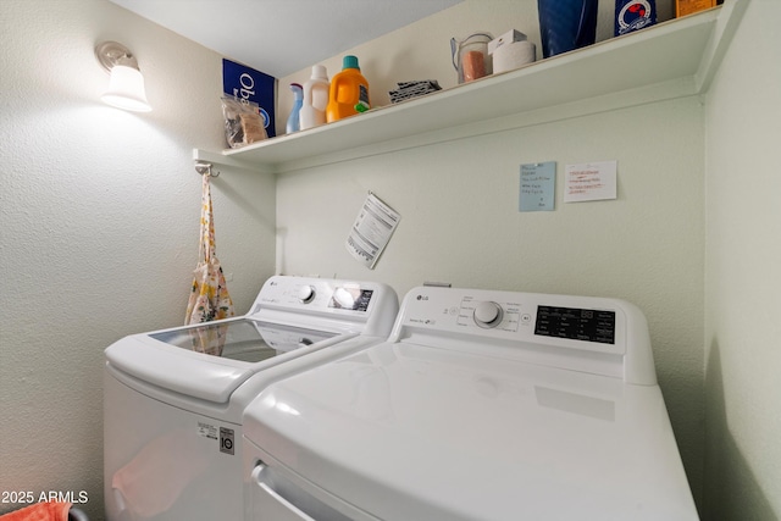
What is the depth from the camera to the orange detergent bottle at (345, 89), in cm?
137.4
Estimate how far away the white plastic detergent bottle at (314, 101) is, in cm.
146.3
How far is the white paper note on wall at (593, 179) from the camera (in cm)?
106.6
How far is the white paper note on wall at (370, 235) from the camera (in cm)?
152.4
